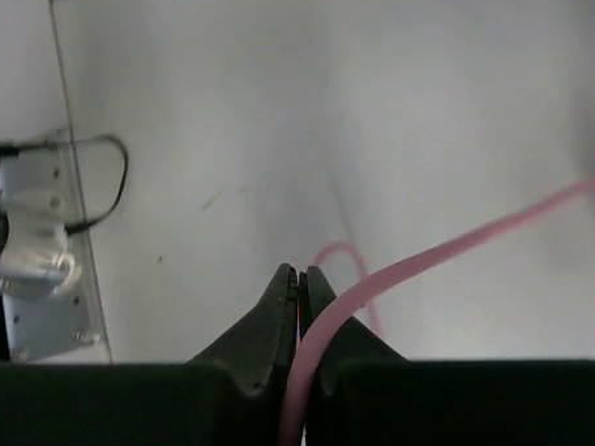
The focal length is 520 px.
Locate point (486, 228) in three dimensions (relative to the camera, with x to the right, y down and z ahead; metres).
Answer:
(0.145, 0.004, 0.393)

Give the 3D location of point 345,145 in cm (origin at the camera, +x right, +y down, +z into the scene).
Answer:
(4.0, -6.6, 43.0)

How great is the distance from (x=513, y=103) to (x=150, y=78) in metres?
0.323

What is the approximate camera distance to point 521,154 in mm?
399

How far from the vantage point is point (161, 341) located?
43.7 cm

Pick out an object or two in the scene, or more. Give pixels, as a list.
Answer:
- cord [470, 237]

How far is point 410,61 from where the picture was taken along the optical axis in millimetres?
428

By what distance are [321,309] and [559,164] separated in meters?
0.354

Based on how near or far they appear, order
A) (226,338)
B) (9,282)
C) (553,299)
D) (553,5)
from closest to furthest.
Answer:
(226,338) → (553,299) → (553,5) → (9,282)

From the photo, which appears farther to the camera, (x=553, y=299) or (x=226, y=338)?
(x=553, y=299)

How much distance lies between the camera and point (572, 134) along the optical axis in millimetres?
394

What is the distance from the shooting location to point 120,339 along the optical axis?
444 millimetres

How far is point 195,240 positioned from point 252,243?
0.051 meters

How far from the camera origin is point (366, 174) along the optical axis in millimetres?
422

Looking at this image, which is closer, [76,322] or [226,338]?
[226,338]

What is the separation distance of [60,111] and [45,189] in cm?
8.1

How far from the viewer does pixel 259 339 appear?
0.091 metres

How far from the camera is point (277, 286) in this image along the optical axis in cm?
12.9
